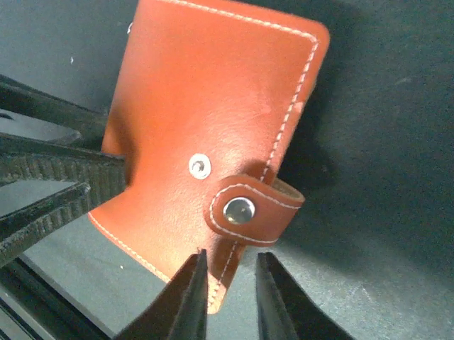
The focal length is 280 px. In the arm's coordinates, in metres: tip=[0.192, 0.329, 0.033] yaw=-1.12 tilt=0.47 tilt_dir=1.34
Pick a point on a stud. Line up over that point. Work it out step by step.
Stud: at (200, 166)
Going straight down, the gripper lands at: (232, 266)
Gap right in the picture ≈ -0.012 m
Gap up in the picture ≈ 0.035 m
Picture right, in the arm's axes = (cos(yaw), sin(yaw)) = (cos(-1.12), sin(-1.12)) = (0.436, -0.900)
Picture up, in the arm's axes = (-sin(yaw), cos(yaw)) = (0.900, 0.436)
Move = gap right * picture right + gap up * picture up = -0.012 * (0.436, -0.900) + 0.035 * (0.900, 0.436) = (0.026, 0.026) m
Target = tip + move = (0.192, 0.329) + (0.026, 0.026) = (0.218, 0.355) m
Length of the move = sqrt(0.026^2 + 0.026^2) = 0.037 m
Lined up already (within 0.02 m)? 0.037 >= 0.02, so no
